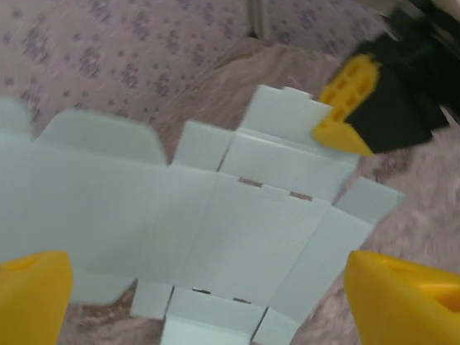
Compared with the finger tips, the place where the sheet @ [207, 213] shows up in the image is higher.
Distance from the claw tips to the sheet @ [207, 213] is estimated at 18.0 cm.
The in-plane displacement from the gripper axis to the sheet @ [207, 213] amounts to 0.1 cm right and 9.5 cm down.
